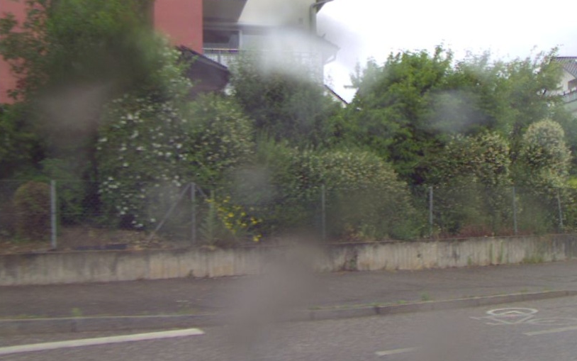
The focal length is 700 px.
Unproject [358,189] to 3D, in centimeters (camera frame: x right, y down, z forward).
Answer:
(134, 17, 1345)

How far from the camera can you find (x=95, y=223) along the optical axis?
444 inches

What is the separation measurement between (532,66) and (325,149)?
322 inches

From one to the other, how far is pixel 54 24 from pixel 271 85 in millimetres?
4497

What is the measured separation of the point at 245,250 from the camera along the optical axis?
1165 cm

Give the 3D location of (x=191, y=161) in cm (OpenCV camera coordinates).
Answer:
(-166, -32, 1184)

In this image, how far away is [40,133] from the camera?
448 inches

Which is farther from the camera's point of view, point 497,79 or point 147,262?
point 497,79

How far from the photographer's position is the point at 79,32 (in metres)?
10.6

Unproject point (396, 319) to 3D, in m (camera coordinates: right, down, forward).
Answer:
(1.20, 1.49, 7.78)

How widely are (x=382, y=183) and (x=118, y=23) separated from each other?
584 centimetres

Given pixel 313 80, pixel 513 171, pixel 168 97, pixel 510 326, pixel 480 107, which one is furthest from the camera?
pixel 513 171

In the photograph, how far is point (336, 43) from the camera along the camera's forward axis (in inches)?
1116

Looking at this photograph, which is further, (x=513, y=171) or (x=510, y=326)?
(x=513, y=171)

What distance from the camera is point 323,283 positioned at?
32.7ft

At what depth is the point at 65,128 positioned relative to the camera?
38.5 ft

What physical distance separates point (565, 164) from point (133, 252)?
1330 centimetres

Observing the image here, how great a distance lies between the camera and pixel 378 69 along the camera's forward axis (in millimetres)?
14805

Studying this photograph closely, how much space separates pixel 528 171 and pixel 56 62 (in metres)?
10.9

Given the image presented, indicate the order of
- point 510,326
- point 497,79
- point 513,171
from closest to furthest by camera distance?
point 510,326 < point 513,171 < point 497,79

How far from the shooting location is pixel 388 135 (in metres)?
14.6

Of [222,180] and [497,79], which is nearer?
[222,180]

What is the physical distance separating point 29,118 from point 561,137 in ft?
46.1
